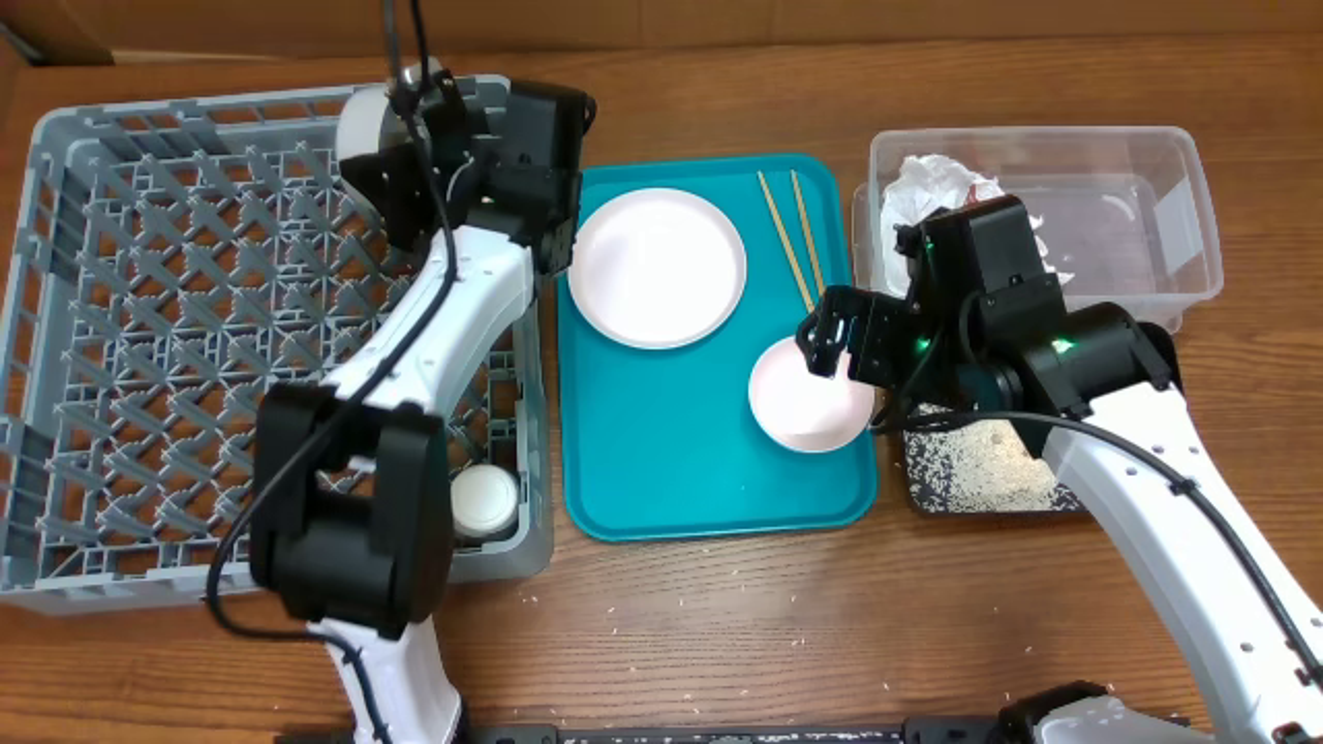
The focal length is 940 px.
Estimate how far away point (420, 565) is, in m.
0.49
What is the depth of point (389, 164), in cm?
73.6
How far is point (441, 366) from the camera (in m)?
0.52
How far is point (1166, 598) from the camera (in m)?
0.46
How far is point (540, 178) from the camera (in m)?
0.68
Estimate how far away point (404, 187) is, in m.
0.70
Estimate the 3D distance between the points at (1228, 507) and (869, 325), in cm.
26.6
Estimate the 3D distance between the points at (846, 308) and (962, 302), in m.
0.11
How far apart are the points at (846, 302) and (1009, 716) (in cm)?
33.5
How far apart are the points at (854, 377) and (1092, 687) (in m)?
0.29
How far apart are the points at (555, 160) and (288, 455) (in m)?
0.31
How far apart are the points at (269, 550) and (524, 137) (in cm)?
33.1
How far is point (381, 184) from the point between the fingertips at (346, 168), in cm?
3.3
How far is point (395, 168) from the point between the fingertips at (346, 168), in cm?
7.8
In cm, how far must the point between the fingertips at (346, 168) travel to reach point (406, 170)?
8.6
